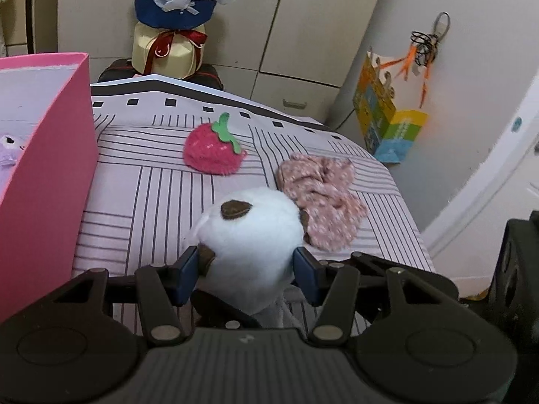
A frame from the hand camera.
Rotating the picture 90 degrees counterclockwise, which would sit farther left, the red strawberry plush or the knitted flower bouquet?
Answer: The knitted flower bouquet
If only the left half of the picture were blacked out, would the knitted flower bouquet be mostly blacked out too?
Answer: Yes
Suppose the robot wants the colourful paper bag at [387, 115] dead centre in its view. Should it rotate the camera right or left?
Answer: Right
